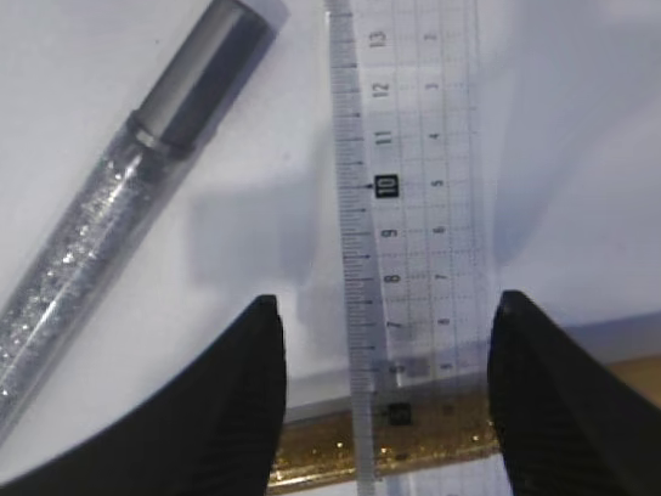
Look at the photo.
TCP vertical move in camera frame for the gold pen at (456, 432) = Down.
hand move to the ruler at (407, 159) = Right by 0 inches, then up by 1 inch, then forward by 1 inch.
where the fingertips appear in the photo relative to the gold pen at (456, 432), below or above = Above.
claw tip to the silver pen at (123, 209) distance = 2 inches.
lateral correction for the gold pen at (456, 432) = Right.
